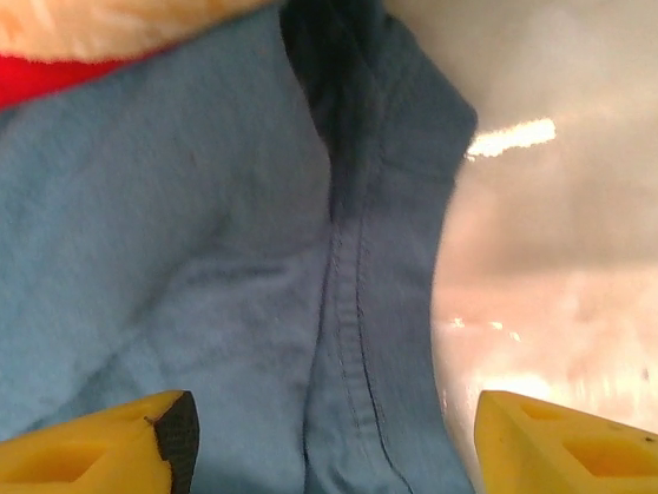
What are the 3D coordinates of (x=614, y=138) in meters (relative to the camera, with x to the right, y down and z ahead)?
(0.064, -0.024, 0.102)

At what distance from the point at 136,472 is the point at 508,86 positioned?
0.10 m

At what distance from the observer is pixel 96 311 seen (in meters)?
0.10

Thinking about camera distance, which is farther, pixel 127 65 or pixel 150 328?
pixel 150 328

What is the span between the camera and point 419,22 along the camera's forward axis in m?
0.10

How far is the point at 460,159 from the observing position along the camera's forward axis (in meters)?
0.11

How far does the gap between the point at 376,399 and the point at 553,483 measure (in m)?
0.07

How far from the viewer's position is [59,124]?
90 millimetres

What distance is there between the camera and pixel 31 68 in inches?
2.86

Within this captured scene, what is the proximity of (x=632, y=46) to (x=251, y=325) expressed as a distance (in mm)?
110

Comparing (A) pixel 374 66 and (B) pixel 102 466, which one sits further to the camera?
(A) pixel 374 66

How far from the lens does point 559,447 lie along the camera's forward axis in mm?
68

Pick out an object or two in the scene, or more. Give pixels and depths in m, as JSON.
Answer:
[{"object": "blue cloth", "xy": [132, 257], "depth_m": 0.098}]

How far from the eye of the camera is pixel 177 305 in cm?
12.2

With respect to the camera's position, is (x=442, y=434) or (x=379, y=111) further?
(x=442, y=434)

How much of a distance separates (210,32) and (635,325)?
117mm

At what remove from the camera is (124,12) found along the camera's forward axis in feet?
0.20

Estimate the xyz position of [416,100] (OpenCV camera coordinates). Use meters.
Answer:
(0.020, -0.033, 0.102)
